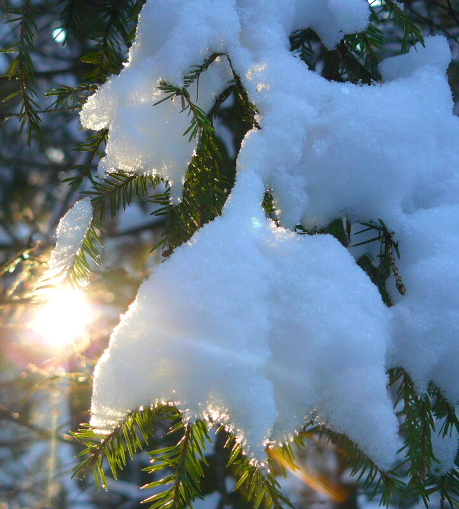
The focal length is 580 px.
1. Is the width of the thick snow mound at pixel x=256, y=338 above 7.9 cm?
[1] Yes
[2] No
1
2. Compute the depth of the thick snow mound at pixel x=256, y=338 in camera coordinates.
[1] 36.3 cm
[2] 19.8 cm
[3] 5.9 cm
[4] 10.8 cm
1
